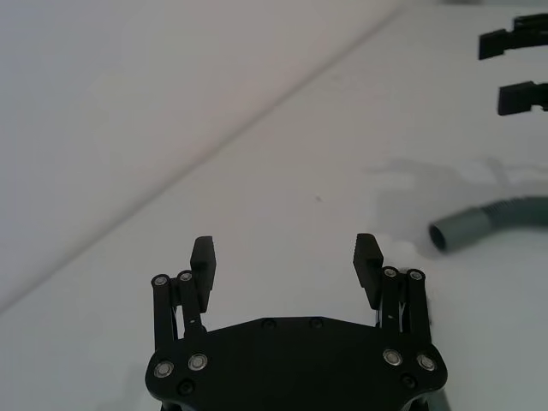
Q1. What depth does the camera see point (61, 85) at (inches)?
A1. It's about 11.5 inches away.

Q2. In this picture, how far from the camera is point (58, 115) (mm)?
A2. 299 millimeters.

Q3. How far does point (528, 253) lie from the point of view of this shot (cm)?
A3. 27.3 centimeters or so.

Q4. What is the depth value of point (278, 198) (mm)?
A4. I'd say 335 millimeters.

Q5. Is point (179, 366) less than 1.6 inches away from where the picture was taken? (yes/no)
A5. No.

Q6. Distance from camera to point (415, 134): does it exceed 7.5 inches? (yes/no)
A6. Yes.

